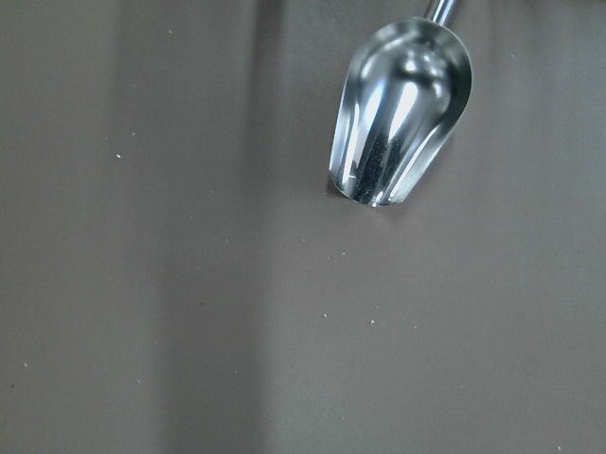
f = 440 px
Query: In this picture, how far from the camera is the surface at (95, 199)?
Result: About 38.0 cm.
Query: Where along the depth axis is the surface at (100, 149), counting from the camera?
Result: I'd say 38.2 cm.
Query: what depth is the surface at (294, 117) at
Result: Approximately 38.0 cm.
Query: what is distance of the surface at (555, 225) to the camera
Result: About 37.2 cm from the camera.
Query: Report the depth value at the surface at (198, 426).
Result: I'd say 37.1 cm.
